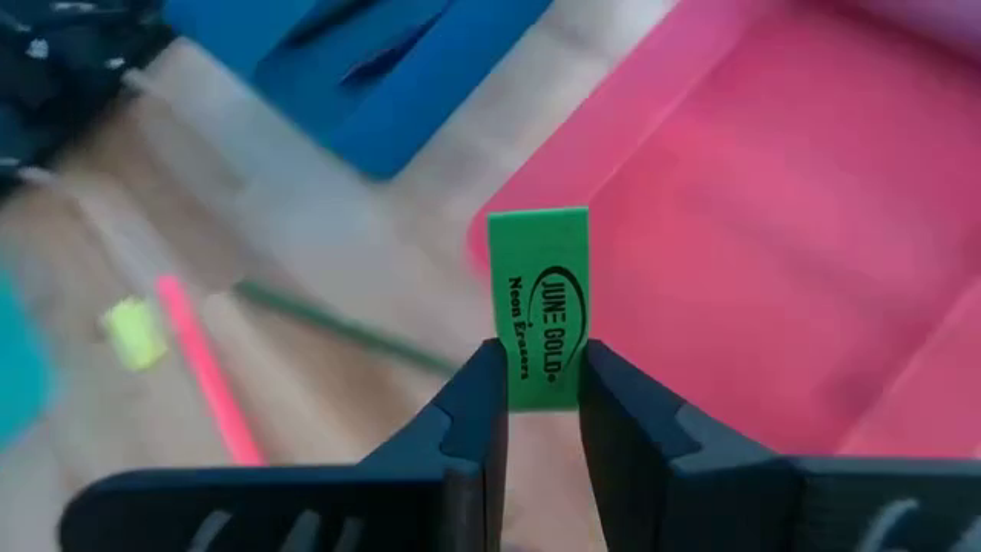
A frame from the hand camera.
How far into the scene is the pink bin located at (764, 155), counting from the camera? (in cm) Answer in a sentence.
The camera is 26.8 cm from the pink bin located at (764, 155).
how wide is the green eraser located at (540, 238), more than 0.8 cm?
Yep.
Camera distance of the green eraser located at (540, 238)? (in cm) Answer in a sentence.
Its depth is about 9.3 cm.
